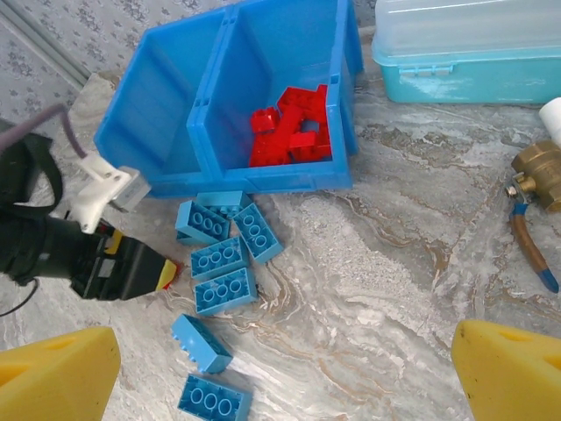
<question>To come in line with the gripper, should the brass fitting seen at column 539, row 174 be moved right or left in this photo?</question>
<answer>left</answer>
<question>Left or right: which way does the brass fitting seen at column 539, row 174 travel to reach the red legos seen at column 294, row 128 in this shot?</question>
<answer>left</answer>
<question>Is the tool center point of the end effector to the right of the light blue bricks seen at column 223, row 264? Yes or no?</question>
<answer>yes</answer>
